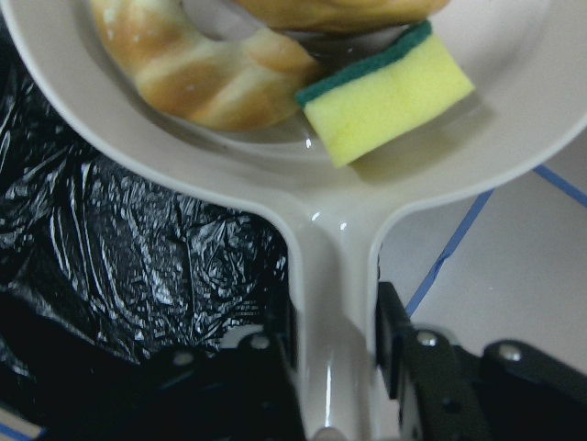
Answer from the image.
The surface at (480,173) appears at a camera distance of 150 mm.
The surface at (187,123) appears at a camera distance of 179 mm.
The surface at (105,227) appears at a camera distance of 338 mm.
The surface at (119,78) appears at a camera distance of 171 mm.
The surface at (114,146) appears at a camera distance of 140 mm.
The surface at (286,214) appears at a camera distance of 151 mm.
